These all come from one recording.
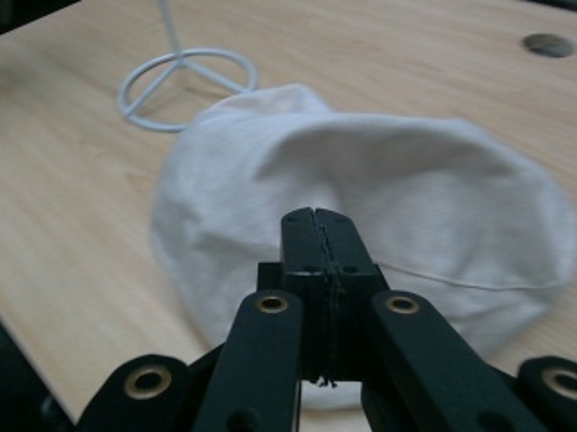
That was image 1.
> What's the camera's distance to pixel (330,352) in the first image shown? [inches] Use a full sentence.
The depth of pixel (330,352) in the first image shown is 3 inches.
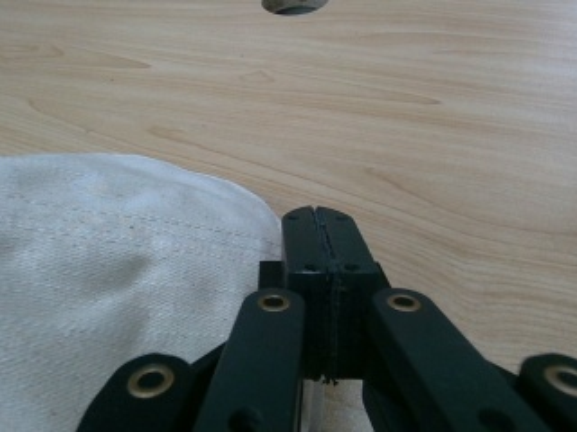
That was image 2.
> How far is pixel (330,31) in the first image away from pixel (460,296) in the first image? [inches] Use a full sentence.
The straight-line distance between pixel (330,31) in the first image and pixel (460,296) in the first image is 14 inches.
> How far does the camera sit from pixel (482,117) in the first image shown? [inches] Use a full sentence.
Pixel (482,117) in the first image shown sits 13 inches from the camera.
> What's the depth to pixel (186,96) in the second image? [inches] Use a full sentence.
The depth of pixel (186,96) in the second image is 9 inches.
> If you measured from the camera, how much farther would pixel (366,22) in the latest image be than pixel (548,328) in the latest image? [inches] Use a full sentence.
The additional distance from the camera to pixel (366,22) in the latest image, beyond pixel (548,328) in the latest image, is 5 inches.
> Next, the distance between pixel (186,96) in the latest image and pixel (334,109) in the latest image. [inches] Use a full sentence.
The direct distance between pixel (186,96) in the latest image and pixel (334,109) in the latest image works out to 3 inches.
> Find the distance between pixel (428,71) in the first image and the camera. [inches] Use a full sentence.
The distance between the lens and pixel (428,71) in the first image is 15 inches.
